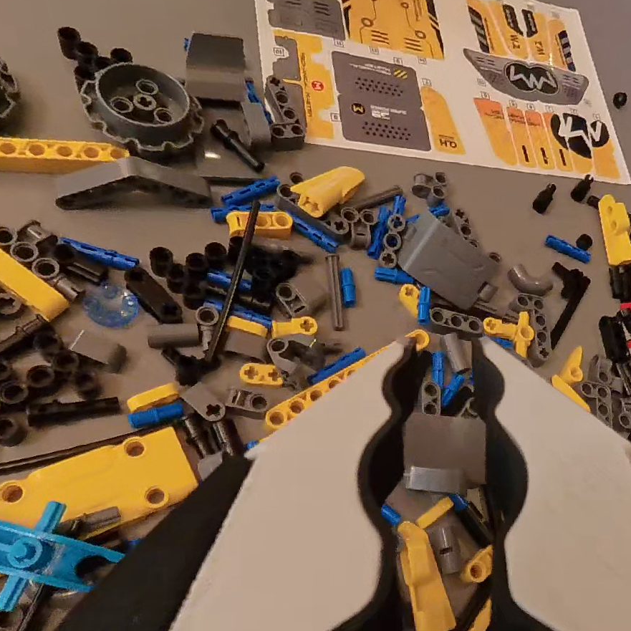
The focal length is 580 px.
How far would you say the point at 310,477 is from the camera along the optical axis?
9.0 cm

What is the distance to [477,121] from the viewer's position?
297 mm

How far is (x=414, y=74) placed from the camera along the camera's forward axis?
303mm

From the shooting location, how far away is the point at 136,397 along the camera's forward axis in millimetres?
198

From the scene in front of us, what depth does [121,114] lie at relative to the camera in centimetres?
24.2
